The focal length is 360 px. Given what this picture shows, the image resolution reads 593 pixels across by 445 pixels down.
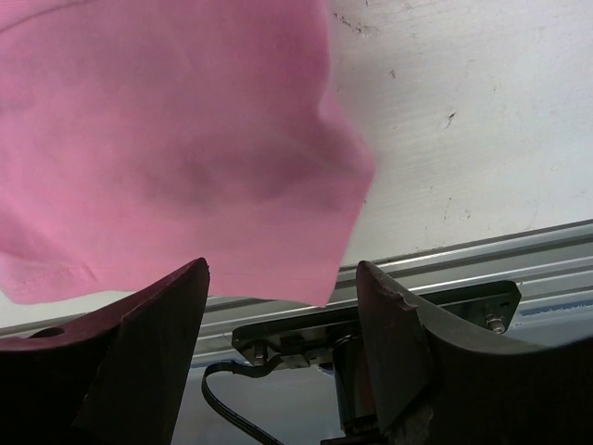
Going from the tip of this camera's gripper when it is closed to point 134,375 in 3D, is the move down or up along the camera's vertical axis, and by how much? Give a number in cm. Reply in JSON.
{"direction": "down", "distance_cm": 1.8}

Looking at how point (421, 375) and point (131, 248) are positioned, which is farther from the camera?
point (131, 248)

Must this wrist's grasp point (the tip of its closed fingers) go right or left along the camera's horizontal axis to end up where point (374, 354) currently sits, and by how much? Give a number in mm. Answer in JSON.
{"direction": "right", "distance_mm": 32}

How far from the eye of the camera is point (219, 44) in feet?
0.362

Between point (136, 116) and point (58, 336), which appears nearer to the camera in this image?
point (58, 336)

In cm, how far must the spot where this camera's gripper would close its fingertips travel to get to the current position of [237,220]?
3.7

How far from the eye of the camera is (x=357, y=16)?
106 mm

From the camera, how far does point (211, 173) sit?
0.490 feet

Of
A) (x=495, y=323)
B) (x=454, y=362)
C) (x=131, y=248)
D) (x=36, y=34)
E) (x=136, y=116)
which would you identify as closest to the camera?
(x=454, y=362)

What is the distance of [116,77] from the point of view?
11.6cm

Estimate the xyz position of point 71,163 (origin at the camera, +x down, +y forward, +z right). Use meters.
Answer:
(-0.025, 0.141, -0.088)

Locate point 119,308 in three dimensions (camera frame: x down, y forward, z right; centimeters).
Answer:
(2.1, 9.2, -4.6)

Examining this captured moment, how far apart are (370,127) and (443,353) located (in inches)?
3.66

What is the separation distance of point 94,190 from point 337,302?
0.523ft

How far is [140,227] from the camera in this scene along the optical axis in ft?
0.564

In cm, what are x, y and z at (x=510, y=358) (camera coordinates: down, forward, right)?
(1.6, 4.5, 2.7)

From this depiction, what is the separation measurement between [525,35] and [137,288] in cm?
21.2

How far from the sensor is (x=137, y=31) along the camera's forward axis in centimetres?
10.6

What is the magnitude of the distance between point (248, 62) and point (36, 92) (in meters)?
0.071

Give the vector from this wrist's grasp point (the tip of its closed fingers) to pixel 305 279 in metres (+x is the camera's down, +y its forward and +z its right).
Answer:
(0.013, 0.061, 0.011)

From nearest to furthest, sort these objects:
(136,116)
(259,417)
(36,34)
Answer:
(36,34)
(136,116)
(259,417)

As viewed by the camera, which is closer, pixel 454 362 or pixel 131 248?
pixel 454 362

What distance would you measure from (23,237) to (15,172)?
0.144 ft

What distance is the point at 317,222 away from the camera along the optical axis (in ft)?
0.579

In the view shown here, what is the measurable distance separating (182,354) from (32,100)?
98 mm

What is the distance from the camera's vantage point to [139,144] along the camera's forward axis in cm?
13.6

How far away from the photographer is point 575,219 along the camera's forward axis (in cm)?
18.7
